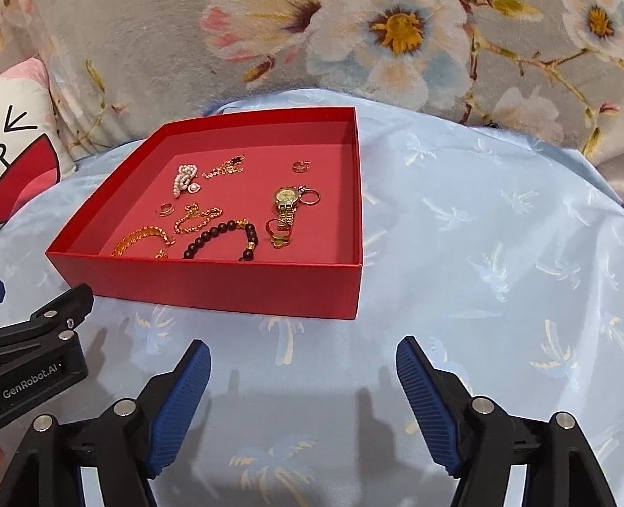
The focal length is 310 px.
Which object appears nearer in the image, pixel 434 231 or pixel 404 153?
pixel 434 231

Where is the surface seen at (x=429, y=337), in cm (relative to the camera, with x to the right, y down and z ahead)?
(7.0, 5.0, 17.1)

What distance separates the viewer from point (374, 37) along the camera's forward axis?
0.318m

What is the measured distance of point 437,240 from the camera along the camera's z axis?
0.237m

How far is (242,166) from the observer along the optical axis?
332 mm

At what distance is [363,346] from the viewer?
17.1 centimetres

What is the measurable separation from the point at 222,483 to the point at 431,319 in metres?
0.151

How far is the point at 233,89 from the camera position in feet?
1.330

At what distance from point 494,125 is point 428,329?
13.97 inches

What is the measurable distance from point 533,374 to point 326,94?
38.7cm

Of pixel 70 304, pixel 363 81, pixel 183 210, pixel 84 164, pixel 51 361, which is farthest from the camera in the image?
pixel 84 164

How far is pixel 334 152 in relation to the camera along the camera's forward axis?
33.8 cm

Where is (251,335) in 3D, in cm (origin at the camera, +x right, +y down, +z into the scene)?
(-3.7, 4.9, 18.0)

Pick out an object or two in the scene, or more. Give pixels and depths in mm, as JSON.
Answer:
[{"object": "red tray", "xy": [222, 286], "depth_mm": 175}]

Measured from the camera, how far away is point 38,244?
0.279 metres

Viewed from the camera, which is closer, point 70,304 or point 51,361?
point 51,361

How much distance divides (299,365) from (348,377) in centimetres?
2.8

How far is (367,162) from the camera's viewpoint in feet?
1.050
